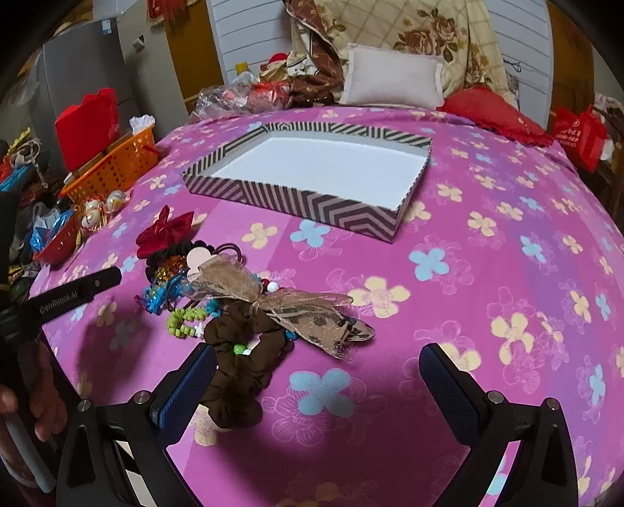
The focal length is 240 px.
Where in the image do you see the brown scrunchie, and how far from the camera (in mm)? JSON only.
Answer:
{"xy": [238, 374], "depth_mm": 136}

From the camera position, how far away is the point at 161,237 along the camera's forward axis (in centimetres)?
23.6

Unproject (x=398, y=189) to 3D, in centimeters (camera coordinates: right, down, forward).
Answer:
(10.4, -10.7, 26.9)

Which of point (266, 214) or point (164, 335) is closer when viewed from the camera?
point (164, 335)

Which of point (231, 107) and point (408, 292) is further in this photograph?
point (231, 107)

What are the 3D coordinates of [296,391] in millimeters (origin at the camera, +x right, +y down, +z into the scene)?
(-11, 73, 142)

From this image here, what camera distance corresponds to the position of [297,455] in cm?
11.5

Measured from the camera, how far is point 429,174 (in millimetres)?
291

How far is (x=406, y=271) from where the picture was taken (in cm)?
19.1

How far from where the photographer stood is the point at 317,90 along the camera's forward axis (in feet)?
2.384

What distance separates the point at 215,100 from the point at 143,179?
0.531 metres

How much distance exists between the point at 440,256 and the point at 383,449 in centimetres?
16.5

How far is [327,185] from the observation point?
11.34 inches

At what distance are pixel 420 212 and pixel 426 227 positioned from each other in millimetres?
27

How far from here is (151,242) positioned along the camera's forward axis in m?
0.228

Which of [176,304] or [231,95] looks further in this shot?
[231,95]

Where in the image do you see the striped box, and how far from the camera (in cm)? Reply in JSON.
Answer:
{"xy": [312, 172], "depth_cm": 31.5}

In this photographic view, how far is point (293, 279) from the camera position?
0.200 meters

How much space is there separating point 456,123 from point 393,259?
58.6 cm
